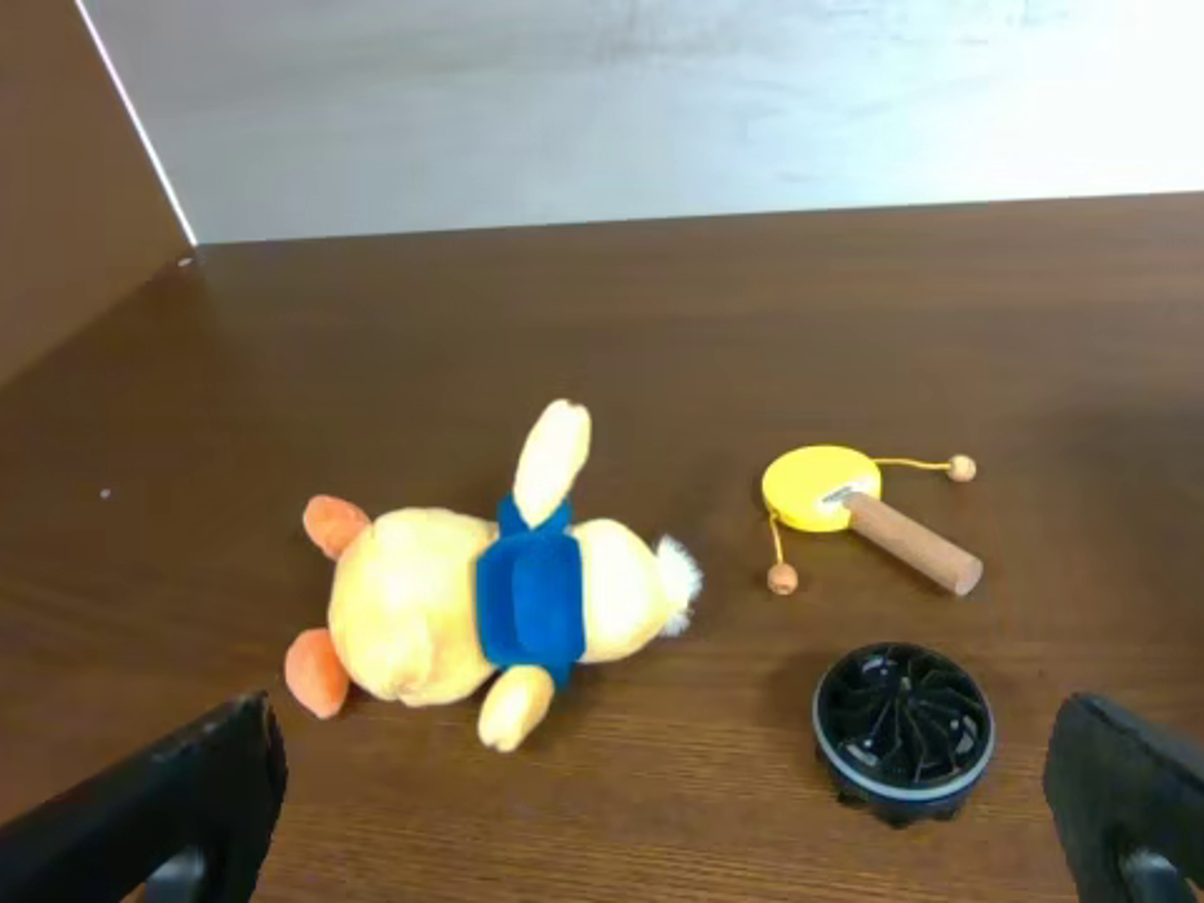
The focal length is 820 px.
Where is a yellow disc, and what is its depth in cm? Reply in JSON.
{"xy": [821, 467], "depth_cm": 35.0}
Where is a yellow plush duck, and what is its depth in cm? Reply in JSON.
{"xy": [530, 593], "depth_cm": 26.2}
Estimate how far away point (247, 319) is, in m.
0.57
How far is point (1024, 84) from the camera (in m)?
0.53
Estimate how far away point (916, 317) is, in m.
0.47
